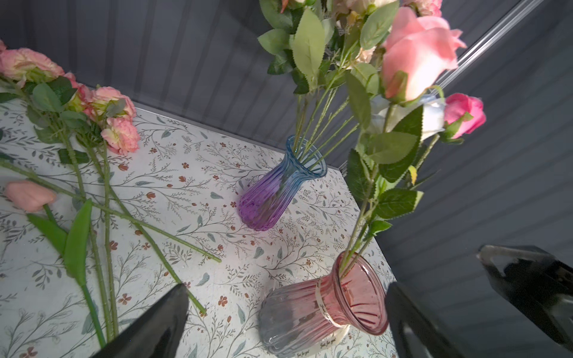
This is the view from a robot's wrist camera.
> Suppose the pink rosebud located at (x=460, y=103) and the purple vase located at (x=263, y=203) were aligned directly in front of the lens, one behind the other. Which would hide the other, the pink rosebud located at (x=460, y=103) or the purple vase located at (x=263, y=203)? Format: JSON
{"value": "the pink rosebud"}
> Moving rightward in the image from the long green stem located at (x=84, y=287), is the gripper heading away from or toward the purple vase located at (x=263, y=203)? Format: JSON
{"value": "toward"}
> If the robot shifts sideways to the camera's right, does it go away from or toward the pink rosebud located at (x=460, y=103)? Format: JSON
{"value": "toward"}
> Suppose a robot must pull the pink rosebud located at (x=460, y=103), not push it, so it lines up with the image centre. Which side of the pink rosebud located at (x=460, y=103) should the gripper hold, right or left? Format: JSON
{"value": "left"}
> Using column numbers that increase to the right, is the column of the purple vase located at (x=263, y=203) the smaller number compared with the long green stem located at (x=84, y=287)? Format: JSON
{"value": "no"}
